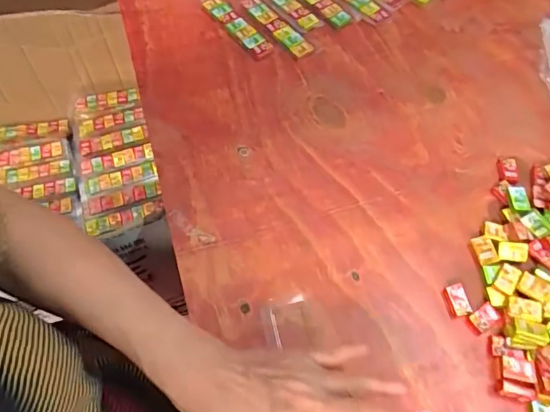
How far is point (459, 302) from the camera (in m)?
0.388
